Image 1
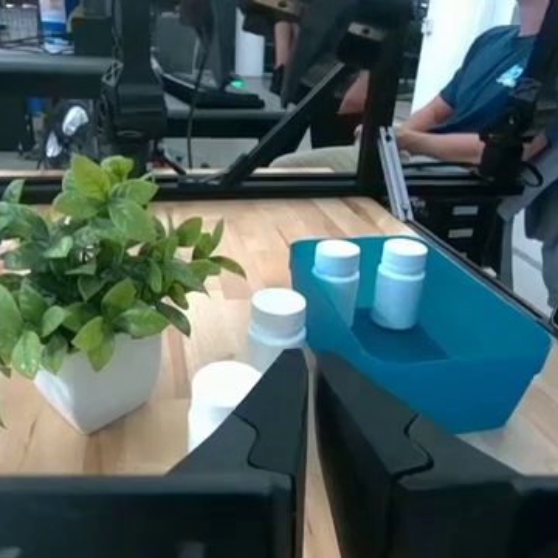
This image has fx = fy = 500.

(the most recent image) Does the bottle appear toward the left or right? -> right
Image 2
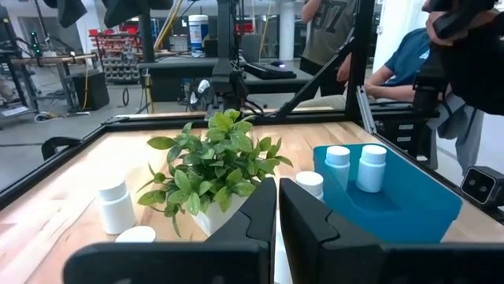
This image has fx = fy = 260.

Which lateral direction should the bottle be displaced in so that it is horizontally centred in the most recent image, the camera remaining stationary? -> left
